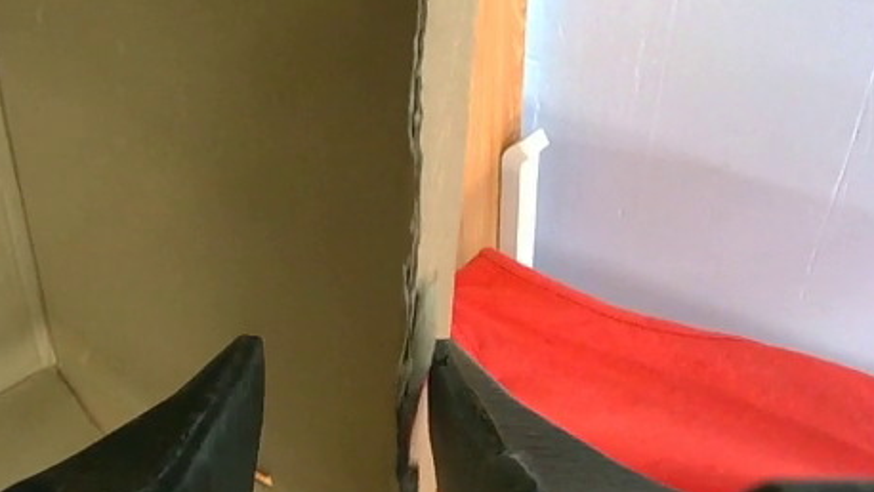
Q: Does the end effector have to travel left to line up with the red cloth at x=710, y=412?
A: No
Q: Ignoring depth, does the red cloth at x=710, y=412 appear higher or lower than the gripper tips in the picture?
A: Lower
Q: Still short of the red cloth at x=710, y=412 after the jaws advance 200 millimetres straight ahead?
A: No
